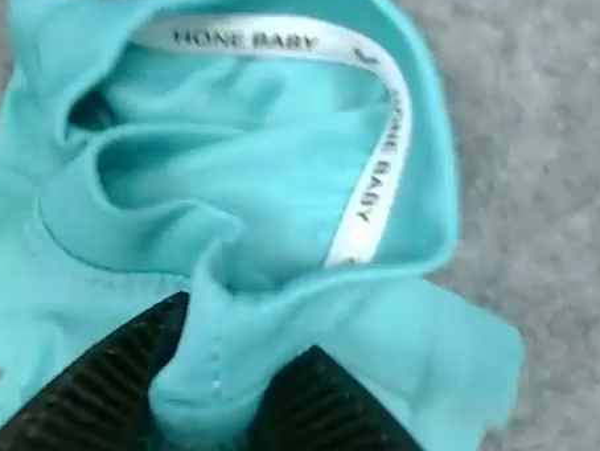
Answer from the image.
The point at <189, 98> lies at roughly 11.9 cm from the camera.
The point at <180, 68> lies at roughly 11.8 cm from the camera.
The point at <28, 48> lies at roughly 11.3 cm from the camera.
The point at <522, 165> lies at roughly 14.4 cm from the camera.
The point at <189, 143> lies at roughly 12.1 cm from the camera.
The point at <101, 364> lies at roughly 10.3 cm from the camera.
